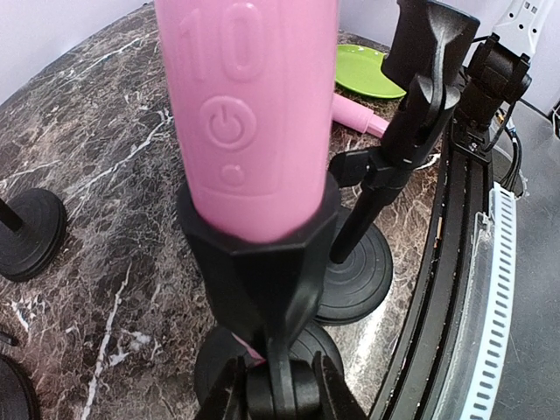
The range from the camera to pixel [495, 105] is 33 cm.
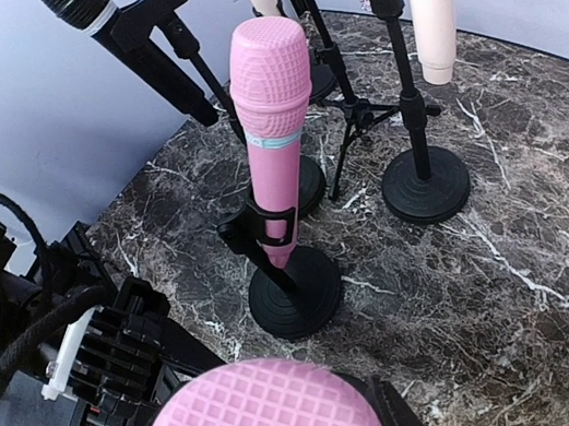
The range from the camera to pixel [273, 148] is 22 cm.
